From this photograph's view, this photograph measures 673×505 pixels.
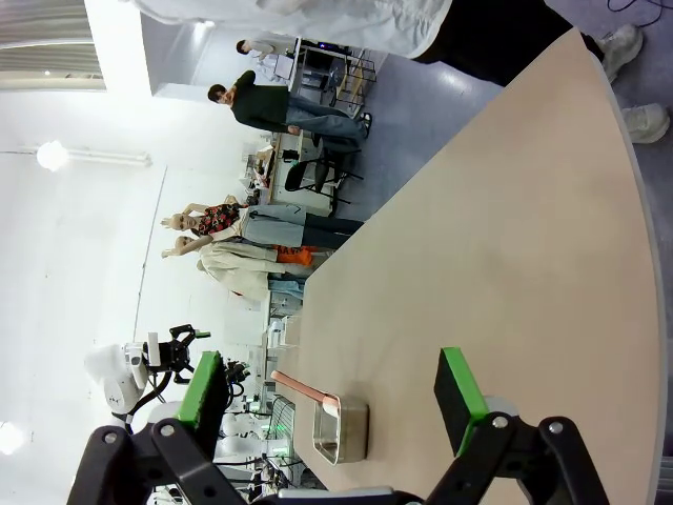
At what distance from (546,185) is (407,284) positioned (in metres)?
0.293

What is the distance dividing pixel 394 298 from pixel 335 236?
2.516 metres

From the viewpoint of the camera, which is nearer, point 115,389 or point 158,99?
point 115,389

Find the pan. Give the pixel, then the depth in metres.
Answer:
(342, 432), 0.593 metres

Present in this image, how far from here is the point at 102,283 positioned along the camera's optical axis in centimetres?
453.5

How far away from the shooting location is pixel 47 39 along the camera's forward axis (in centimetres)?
299.0

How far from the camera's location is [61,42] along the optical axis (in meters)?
3.087

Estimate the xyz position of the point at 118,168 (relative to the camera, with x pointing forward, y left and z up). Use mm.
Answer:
(4924, 3272, 1327)

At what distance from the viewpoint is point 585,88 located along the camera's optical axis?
0.265m

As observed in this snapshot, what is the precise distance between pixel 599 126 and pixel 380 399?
509 millimetres

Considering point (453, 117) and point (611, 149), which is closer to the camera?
point (611, 149)

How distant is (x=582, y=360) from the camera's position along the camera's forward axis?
0.811ft

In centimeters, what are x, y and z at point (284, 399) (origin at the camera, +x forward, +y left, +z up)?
(238.5, 35.7, -92.7)

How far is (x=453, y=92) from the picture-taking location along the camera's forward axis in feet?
6.725

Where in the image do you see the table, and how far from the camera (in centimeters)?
(505, 241), 36.6 centimeters

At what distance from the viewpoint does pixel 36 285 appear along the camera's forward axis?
13.420 feet

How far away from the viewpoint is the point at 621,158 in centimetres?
22.9

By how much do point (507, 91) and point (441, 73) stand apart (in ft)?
7.107

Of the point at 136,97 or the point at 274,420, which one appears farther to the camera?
the point at 136,97
